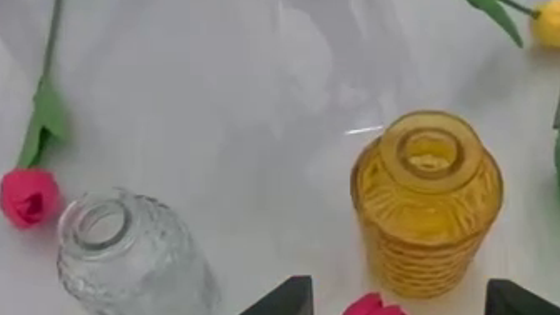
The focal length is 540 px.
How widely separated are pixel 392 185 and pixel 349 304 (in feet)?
0.31

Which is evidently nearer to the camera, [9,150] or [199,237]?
[199,237]

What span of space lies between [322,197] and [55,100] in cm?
21.3

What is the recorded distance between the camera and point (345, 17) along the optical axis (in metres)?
0.45

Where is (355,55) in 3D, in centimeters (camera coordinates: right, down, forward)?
(5.9, -7.7, 41.7)

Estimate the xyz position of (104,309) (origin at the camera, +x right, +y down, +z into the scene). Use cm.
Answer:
(-7.6, 6.7, 24.4)

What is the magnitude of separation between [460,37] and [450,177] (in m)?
0.23

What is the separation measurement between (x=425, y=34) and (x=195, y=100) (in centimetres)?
18.3

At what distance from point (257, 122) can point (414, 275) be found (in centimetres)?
17.3

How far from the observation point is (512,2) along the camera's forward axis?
420 millimetres

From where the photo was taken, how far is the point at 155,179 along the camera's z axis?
37.2cm

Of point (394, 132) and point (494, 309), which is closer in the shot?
point (494, 309)

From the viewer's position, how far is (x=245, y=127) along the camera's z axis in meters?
0.39

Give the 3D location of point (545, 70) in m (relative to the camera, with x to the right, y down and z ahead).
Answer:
(0.194, -0.064, 0.378)

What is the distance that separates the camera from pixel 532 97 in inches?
14.36

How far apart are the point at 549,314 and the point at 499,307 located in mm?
11

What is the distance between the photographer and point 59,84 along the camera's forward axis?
44.5cm

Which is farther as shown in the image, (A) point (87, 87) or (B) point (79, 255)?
(A) point (87, 87)

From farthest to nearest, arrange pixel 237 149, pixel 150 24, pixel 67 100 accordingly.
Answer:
pixel 150 24, pixel 67 100, pixel 237 149

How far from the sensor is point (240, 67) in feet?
1.40

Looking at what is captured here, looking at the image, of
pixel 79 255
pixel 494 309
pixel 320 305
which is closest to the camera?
pixel 494 309

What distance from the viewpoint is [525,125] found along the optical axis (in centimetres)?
35.2

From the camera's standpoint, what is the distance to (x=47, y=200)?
1.131ft
